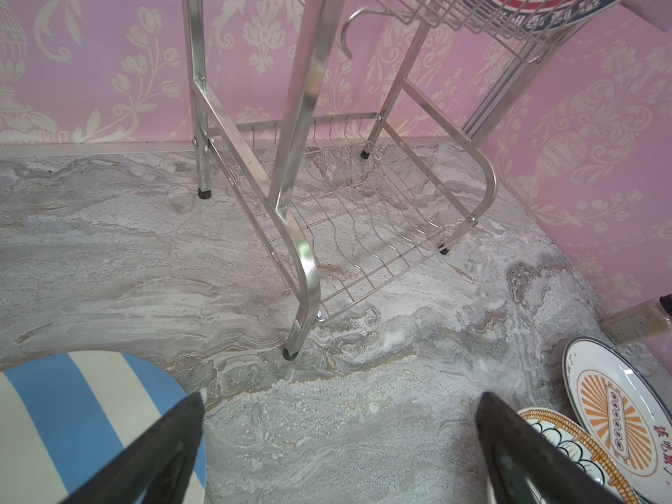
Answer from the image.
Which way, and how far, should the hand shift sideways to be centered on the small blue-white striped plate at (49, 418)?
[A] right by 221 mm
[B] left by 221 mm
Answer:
[B]
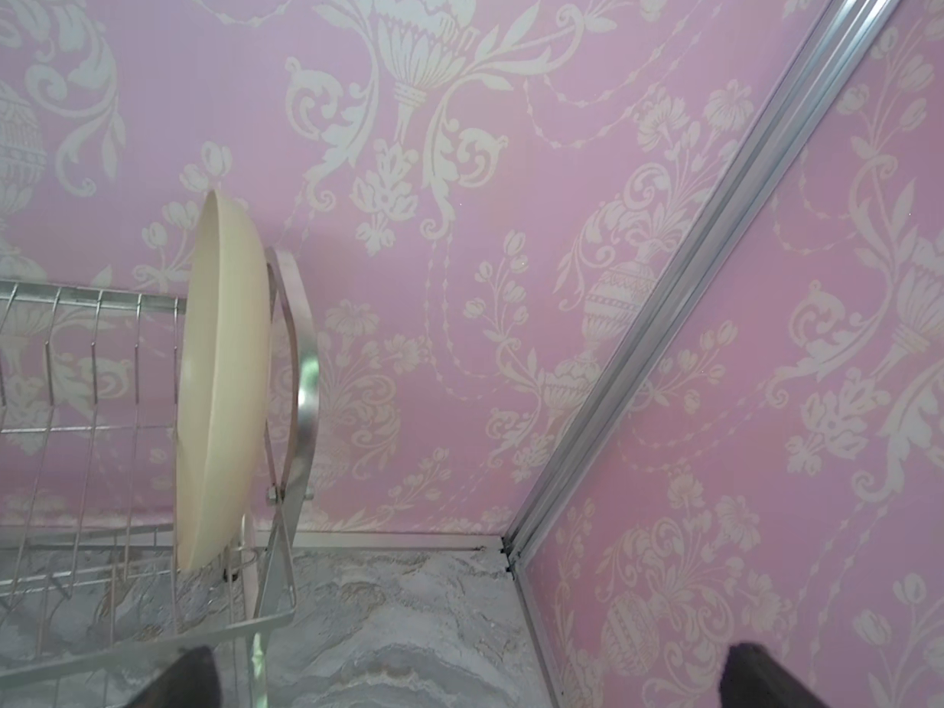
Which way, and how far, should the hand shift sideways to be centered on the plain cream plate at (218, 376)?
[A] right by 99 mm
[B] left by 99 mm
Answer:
[B]
